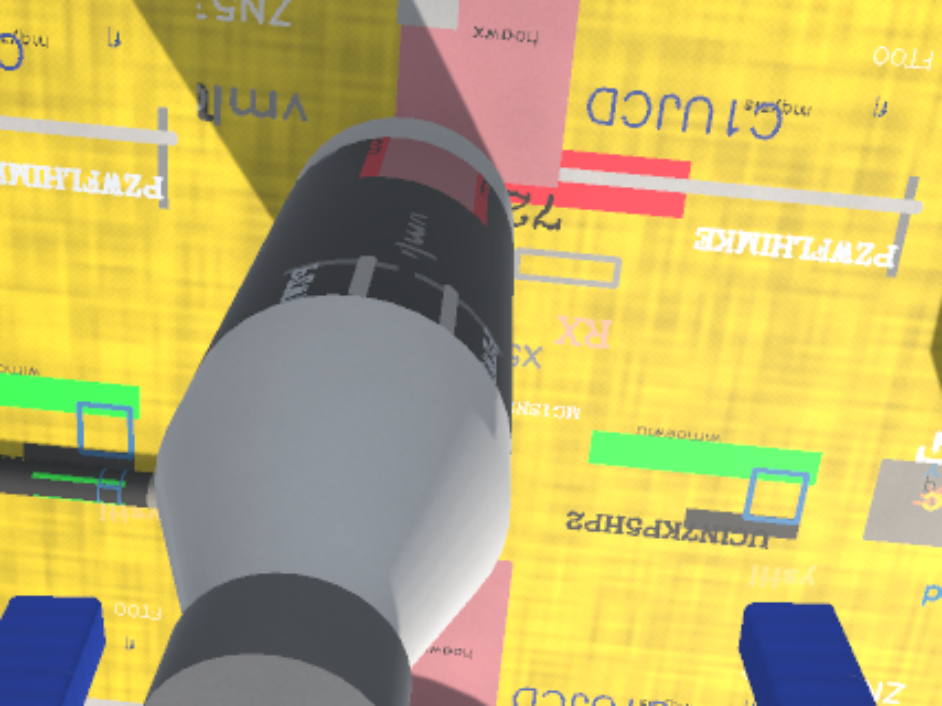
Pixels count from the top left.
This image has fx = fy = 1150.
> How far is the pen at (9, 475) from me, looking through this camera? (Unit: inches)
12 inches
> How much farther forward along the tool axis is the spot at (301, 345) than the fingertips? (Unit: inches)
2 inches
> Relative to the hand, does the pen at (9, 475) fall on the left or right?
Left
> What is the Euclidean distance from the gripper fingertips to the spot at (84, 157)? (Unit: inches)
7 inches
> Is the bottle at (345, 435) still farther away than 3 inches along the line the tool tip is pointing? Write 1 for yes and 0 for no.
0
